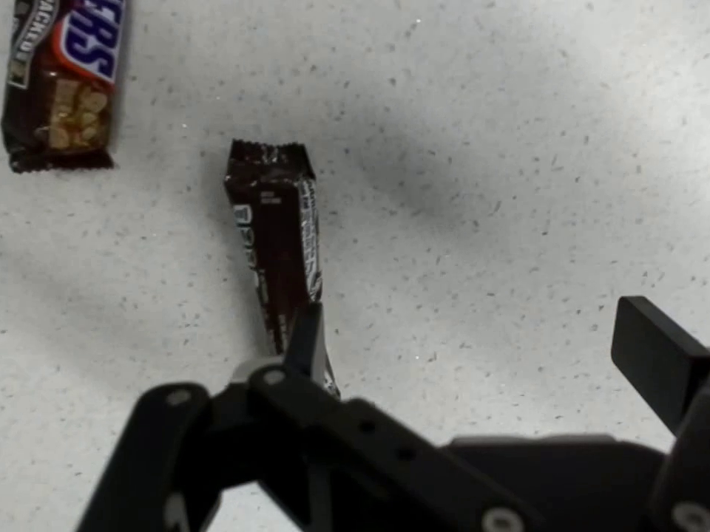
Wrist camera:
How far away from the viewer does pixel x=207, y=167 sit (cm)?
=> 22.1 cm
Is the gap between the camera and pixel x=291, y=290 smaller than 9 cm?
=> nope
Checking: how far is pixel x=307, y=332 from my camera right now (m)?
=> 0.137 m
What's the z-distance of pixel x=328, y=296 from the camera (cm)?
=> 24.2 cm
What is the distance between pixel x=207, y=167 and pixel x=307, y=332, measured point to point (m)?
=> 0.112 m
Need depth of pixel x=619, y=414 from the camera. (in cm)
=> 25.8 cm
